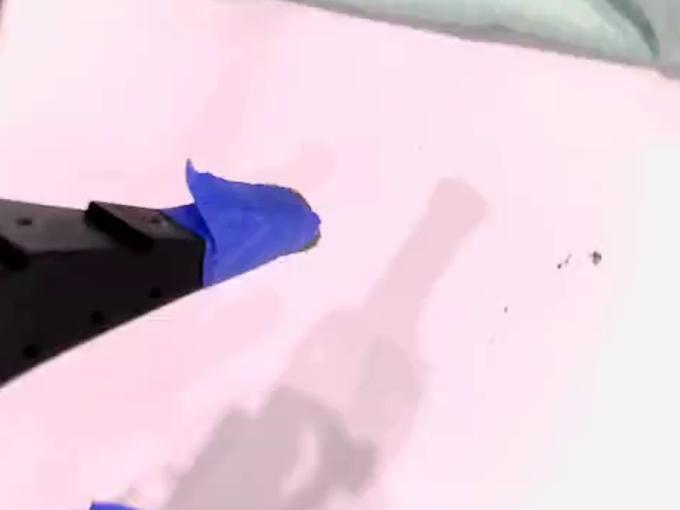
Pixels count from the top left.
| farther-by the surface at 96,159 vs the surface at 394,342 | 7.3cm |
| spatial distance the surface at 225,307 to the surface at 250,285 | 1.1cm |
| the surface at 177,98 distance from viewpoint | 24.4cm |
